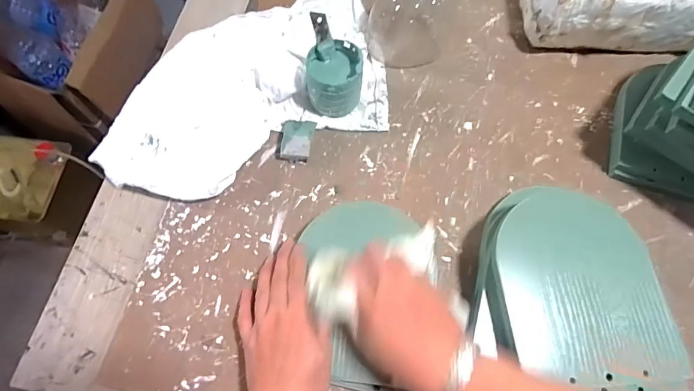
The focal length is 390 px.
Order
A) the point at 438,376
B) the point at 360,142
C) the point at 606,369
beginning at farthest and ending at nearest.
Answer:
1. the point at 360,142
2. the point at 606,369
3. the point at 438,376

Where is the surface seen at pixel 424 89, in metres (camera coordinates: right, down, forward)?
(0.100, -0.137, 0.498)

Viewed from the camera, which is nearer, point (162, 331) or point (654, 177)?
point (162, 331)

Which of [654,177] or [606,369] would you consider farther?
[654,177]

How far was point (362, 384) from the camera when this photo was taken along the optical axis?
350mm

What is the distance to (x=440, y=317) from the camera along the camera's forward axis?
298mm

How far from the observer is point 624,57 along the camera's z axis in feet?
1.753

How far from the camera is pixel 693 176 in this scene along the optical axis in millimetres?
439

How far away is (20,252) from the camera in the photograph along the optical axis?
1377 millimetres

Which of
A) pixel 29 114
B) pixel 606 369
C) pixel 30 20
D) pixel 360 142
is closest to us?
pixel 606 369

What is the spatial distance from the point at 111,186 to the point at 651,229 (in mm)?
616

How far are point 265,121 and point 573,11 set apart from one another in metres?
0.387

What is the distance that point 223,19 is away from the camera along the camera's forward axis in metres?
0.519

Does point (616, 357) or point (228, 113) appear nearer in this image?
point (616, 357)

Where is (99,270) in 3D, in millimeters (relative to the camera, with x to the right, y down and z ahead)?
(-257, 78, 402)

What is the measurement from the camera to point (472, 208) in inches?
17.37

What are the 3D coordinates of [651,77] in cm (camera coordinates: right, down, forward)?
(37.9, -14.7, 48.0)

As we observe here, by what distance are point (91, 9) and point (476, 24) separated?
43.47 inches

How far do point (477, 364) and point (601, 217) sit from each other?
187 millimetres

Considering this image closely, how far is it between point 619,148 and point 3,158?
1.437 meters

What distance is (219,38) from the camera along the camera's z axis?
48.5 cm

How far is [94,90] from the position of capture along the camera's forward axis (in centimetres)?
109.1

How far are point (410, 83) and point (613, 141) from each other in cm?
25.9
